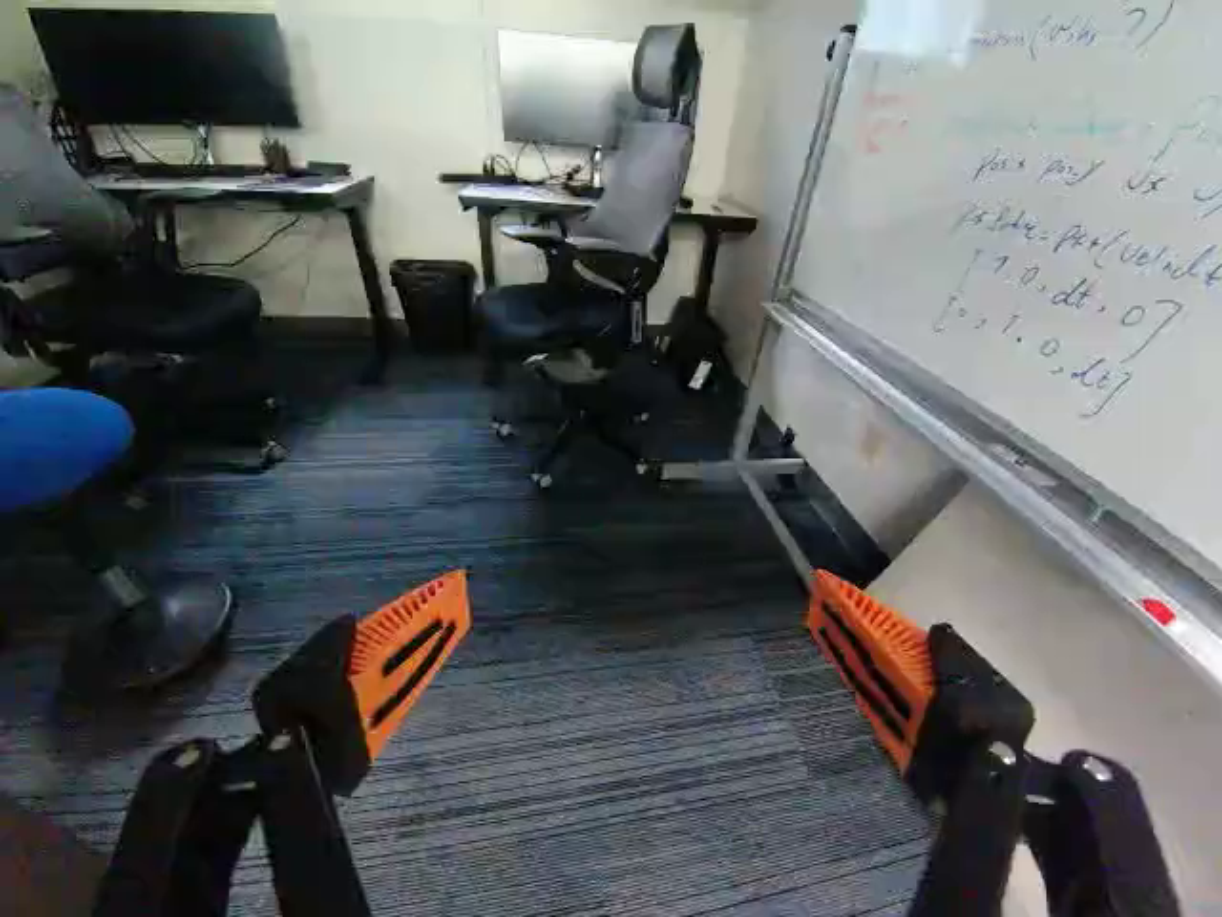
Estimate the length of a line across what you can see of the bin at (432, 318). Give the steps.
True size: about 46.0 cm
Endpoints: (432, 260), (432, 354)
Size in pixels = 354 - 260 = 94 px
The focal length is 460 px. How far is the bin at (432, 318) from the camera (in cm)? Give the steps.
Depth = focal length * true size / size in pixels = 460 * 46.0 / 94 = 225.1 cm
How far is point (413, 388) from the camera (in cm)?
211.1
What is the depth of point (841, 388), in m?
1.488
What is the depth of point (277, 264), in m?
2.256
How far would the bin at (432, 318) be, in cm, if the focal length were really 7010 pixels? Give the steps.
Depth = focal length * true size / size in pixels = 7010 * 46.0 / 94 = 3430.4 cm
